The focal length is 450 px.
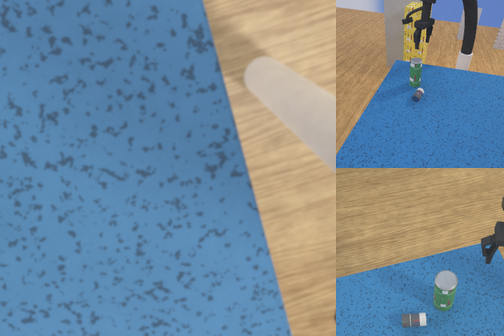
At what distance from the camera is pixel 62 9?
211mm

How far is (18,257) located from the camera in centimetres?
26.9

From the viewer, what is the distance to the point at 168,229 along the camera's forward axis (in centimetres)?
27.2

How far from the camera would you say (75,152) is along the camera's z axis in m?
0.24

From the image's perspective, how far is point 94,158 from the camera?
0.810ft

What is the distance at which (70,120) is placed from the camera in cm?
23.6

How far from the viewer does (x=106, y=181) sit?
25.4 cm

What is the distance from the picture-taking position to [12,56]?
0.22 m
